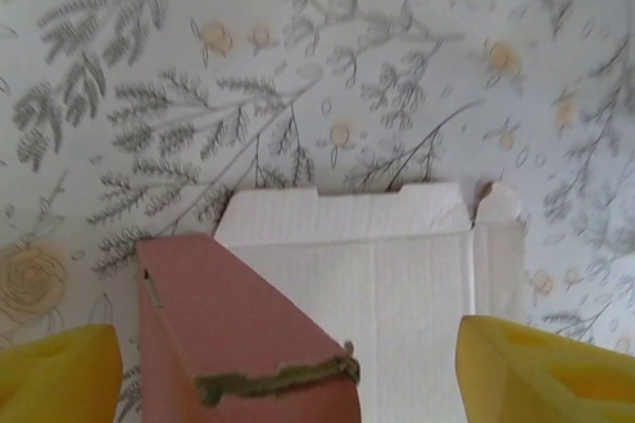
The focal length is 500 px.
Tell me the distance from the camera to the paper box at pixel (388,269).
~228mm
Is the gripper more to the left than the paper box at pixel (388,269) is?
yep
